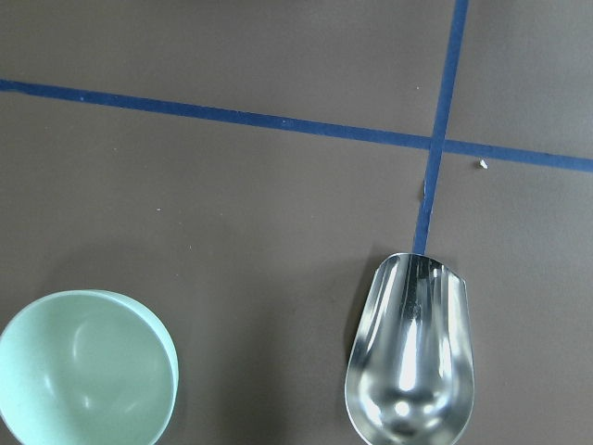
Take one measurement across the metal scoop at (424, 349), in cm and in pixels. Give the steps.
Physical size ≈ 9.4 cm
Edge pixels: (351, 349), (472, 349)
Size in pixels = 472 − 351 = 121 px
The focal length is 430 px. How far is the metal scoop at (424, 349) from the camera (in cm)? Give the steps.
Distance from the camera = focal length × physical size / size in pixels = 430 × 9.4 / 121 = 33.4 cm
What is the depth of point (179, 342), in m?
0.36
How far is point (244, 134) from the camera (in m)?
0.34
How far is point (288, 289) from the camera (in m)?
0.35
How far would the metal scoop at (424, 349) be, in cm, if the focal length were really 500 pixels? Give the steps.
Distance from the camera = focal length × physical size / size in pixels = 500 × 9.4 / 121 = 38.8 cm
